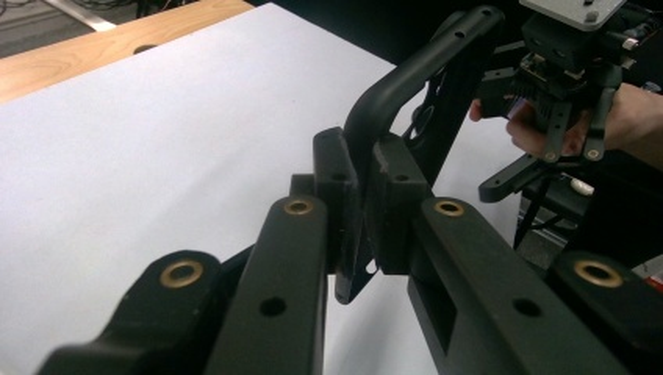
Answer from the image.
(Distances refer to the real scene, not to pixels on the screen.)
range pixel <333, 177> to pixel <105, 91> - 38.5 cm
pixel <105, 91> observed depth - 36.7 cm
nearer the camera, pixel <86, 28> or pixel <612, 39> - pixel <612, 39>
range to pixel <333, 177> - 9.0 cm
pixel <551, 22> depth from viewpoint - 22.7 cm
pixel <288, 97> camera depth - 44.0 cm
